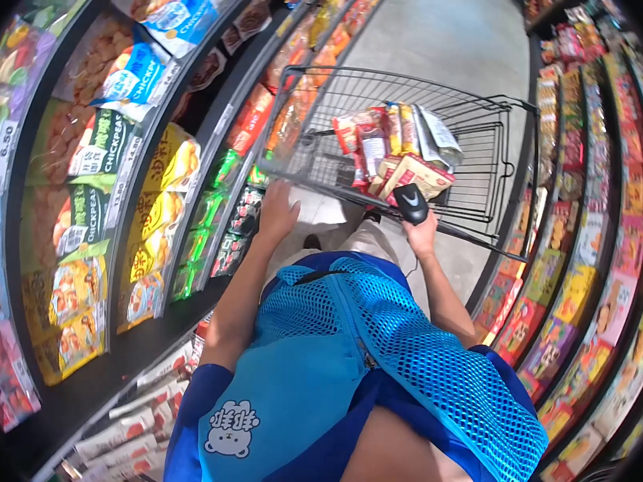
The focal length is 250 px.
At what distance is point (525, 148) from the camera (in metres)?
1.144

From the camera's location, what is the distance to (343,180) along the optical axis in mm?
1349

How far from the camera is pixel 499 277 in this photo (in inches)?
45.51

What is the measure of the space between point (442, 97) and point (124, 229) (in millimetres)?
936

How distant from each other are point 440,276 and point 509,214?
4.125 feet

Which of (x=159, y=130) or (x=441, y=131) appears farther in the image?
(x=441, y=131)

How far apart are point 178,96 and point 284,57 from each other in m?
0.506

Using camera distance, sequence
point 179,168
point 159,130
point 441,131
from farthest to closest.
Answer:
point 441,131 → point 179,168 → point 159,130

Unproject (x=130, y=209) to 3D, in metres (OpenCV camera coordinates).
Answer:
(-0.374, -0.059, 0.370)

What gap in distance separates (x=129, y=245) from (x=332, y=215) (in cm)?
107.1

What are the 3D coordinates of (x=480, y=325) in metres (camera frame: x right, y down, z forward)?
(0.916, 0.488, 1.145)

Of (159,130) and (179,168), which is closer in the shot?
(159,130)

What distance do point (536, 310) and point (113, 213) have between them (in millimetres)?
1601

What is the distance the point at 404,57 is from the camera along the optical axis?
4.565 ft

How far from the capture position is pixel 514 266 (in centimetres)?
107.0

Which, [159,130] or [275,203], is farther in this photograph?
[275,203]

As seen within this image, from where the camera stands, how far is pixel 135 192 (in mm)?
366

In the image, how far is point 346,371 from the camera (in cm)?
20.0

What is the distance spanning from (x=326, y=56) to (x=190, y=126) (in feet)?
2.772

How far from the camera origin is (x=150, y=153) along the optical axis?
1.176 ft

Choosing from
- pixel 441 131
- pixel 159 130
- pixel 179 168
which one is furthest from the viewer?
pixel 441 131

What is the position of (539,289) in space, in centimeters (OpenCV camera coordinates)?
(111.1, 25.1, 86.2)

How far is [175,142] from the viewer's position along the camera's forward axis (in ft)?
1.637
